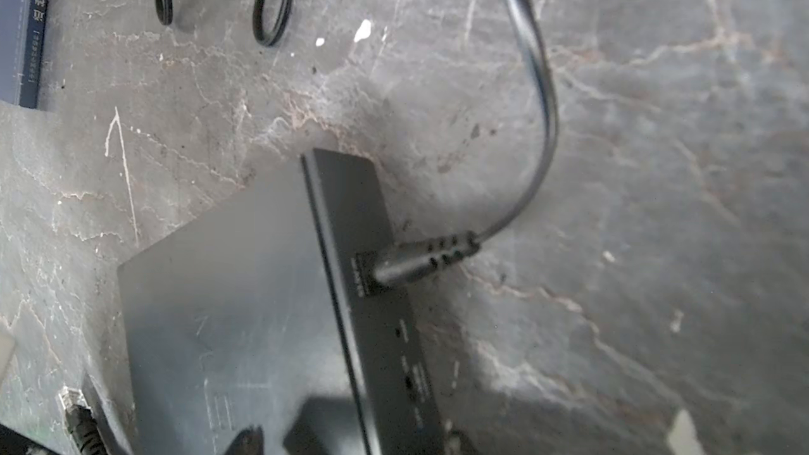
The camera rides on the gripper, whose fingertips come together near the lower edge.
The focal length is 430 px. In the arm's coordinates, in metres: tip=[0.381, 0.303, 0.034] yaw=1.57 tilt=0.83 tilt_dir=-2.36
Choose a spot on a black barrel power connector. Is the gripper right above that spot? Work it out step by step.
Black barrel power connector: at (426, 258)
Going straight down, the gripper lands at: (346, 450)
Error right in the picture ~ 0.019 m
Error up in the picture ~ 0.040 m
Picture right, in the arm's axes = (cos(yaw), sin(yaw)) = (cos(1.57), sin(1.57)) = (0.001, 1.000)
Picture up, in the arm's axes = (-sin(yaw), cos(yaw)) = (-1.000, 0.001)
Move = error right * picture right + error up * picture up = 0.019 * (0.001, 1.000) + 0.040 * (-1.000, 0.001) = (-0.040, 0.019) m
Target = tip + move = (0.381, 0.303) + (-0.040, 0.019) = (0.341, 0.322) m
Length of the move = sqrt((-0.040)**2 + 0.019**2) = 0.044 m
Lined up (within 0.02 m)? 0.044 >= 0.02, so no
